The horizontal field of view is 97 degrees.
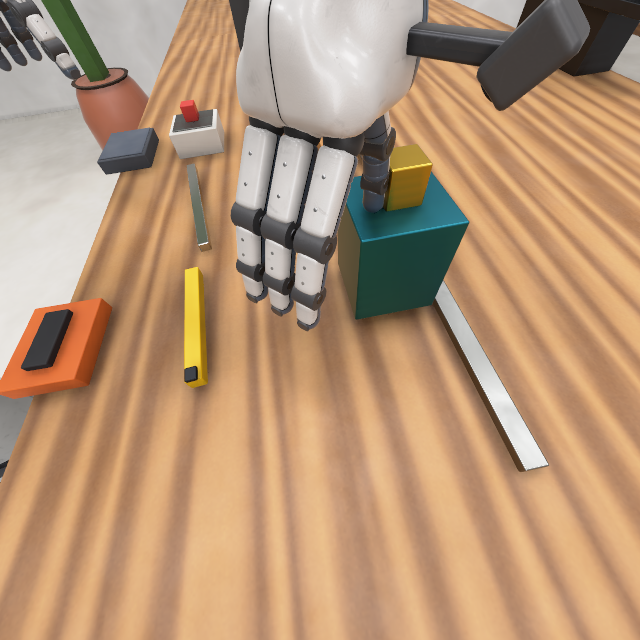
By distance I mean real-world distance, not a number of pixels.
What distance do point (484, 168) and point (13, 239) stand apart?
109.24 inches

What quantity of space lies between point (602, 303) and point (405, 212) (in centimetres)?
30.4

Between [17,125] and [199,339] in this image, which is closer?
[199,339]

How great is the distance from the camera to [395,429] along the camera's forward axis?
0.949 ft

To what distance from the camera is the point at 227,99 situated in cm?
79.7

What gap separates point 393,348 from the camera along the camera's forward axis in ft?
1.11

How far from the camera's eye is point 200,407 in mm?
315

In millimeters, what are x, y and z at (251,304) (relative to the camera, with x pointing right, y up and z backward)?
(-96, 22, -390)

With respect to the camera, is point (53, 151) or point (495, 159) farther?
point (53, 151)

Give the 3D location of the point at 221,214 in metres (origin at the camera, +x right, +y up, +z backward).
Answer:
(-0.179, 0.191, -0.507)

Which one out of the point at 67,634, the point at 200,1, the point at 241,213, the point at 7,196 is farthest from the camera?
the point at 7,196

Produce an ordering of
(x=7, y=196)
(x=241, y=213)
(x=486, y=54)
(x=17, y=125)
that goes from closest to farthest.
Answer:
(x=486, y=54) → (x=241, y=213) → (x=7, y=196) → (x=17, y=125)

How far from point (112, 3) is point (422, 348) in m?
4.23

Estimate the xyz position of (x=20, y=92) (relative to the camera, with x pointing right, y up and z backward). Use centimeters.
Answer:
(-315.4, 239.6, -294.3)

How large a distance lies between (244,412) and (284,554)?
132 mm

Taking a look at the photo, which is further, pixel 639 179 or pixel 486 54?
pixel 639 179

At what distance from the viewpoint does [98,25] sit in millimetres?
2668

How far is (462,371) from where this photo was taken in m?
0.32

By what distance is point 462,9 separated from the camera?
115.2 centimetres

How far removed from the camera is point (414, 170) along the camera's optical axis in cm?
23.2

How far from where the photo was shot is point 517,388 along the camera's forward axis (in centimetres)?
30.4

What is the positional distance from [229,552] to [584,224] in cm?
63.0

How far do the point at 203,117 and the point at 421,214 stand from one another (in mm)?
608
